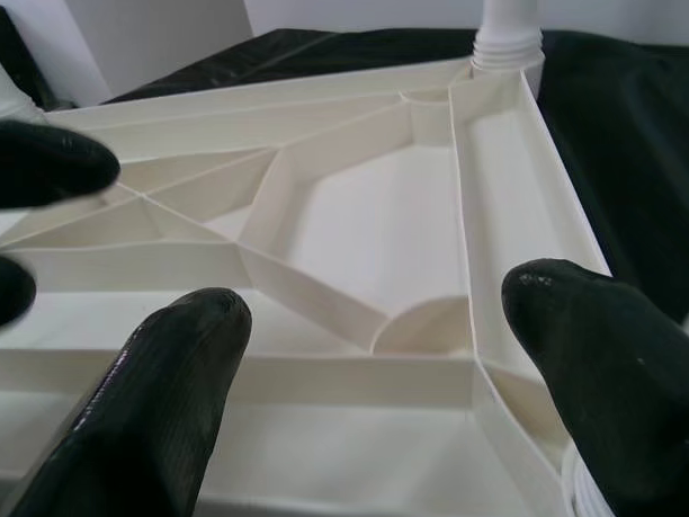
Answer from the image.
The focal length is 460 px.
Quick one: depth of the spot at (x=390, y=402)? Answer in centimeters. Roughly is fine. 15 cm
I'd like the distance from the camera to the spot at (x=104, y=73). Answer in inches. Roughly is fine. 35 in
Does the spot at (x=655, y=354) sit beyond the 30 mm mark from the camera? Yes
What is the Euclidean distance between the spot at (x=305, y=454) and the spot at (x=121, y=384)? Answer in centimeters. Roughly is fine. 9 cm
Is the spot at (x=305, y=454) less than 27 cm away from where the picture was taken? Yes
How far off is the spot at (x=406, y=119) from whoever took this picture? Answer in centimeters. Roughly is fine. 31 cm
